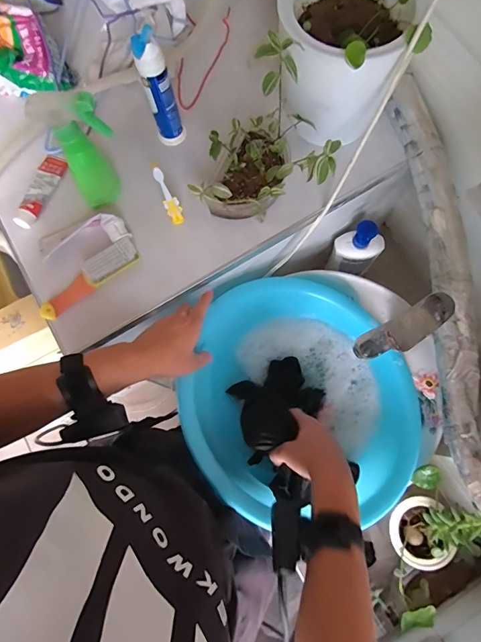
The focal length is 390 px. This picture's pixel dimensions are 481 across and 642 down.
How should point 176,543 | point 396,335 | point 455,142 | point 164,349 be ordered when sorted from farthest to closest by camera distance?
point 455,142
point 396,335
point 164,349
point 176,543

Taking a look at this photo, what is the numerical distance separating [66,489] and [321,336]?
0.501m

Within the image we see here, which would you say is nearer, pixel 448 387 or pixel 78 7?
pixel 448 387

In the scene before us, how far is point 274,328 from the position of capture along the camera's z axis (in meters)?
0.723

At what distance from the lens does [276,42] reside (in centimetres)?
45.9

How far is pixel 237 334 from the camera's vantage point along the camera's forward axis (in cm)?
69.4

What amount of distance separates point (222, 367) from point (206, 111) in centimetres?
43.1

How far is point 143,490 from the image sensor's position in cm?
39.4

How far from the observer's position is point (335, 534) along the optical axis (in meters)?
0.411

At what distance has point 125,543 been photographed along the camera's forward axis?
332 millimetres

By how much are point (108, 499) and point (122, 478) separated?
0.036 m

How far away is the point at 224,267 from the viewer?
0.585 metres

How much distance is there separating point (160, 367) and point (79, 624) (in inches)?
10.80

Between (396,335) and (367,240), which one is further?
(367,240)

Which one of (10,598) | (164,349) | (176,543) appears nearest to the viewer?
(10,598)

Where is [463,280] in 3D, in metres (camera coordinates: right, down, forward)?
(0.323, -0.059, 0.566)

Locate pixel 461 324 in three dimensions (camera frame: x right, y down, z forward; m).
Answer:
(0.320, 0.005, 0.564)

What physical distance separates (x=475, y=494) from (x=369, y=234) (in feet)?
1.407

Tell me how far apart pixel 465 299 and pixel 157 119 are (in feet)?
1.724

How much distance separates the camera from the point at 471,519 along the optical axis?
1.859 feet

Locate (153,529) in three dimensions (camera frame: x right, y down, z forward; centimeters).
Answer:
(-8.0, 19.3, 36.6)

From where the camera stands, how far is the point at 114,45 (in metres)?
0.676

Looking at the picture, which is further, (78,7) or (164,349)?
(78,7)
